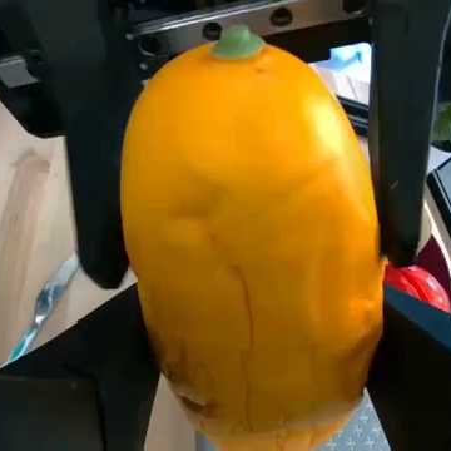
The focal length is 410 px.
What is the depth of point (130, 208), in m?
0.072
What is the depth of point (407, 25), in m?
0.078
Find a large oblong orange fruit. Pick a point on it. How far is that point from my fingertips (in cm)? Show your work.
Where the fingertips would meet: at (265, 292), depth ≈ 10.9 cm
Large oblong orange fruit: at (251, 224), depth ≈ 6.6 cm
Forward = object depth - fingertip depth = 6.6 - 10.9 = -4.3 cm
Right of the fingertips ≈ -0.6 cm
Down from the fingertips ≈ -1.8 cm
Distance = sqrt(forward^2 + right^2 + down^2) = sqrt((-4.3)^2 + (-0.6)^2 + (-1.8)^2) = 4.7 cm
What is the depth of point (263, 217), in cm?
6.6
